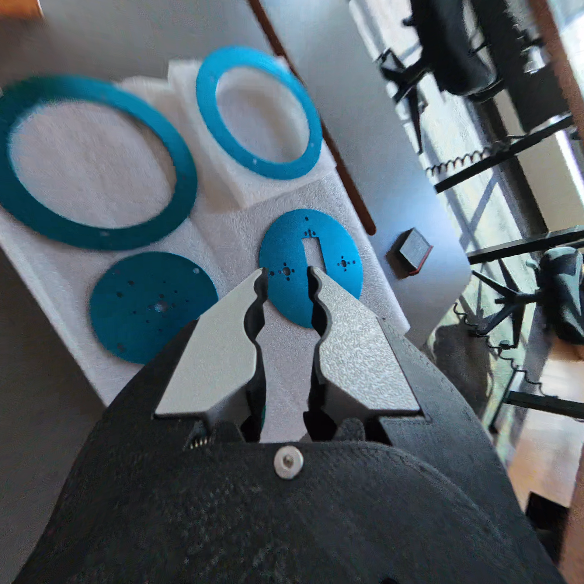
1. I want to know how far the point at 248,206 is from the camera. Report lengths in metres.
around 0.213 metres
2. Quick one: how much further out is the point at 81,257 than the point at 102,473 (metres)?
around 0.107 metres
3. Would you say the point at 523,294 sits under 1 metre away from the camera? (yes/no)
no
